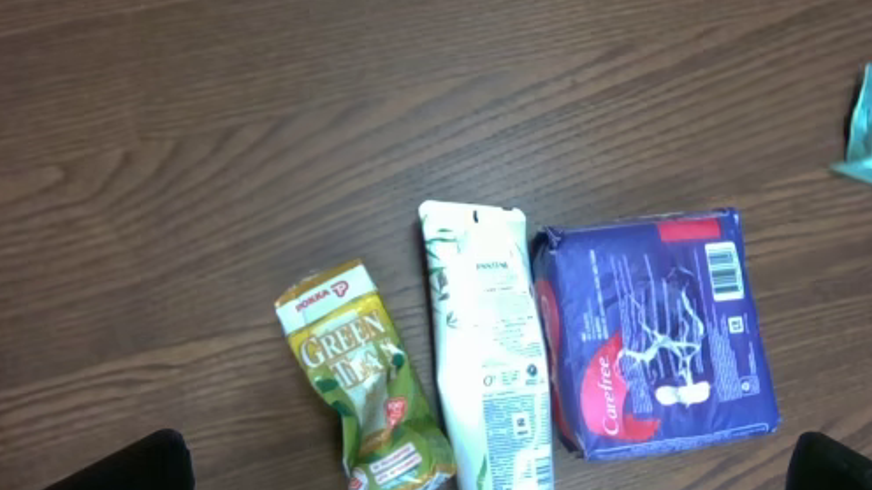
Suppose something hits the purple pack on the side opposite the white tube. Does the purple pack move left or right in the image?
Left
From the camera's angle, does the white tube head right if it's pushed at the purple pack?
Yes
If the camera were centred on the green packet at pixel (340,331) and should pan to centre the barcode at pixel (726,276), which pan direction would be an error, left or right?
Left
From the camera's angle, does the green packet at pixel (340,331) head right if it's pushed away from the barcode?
No
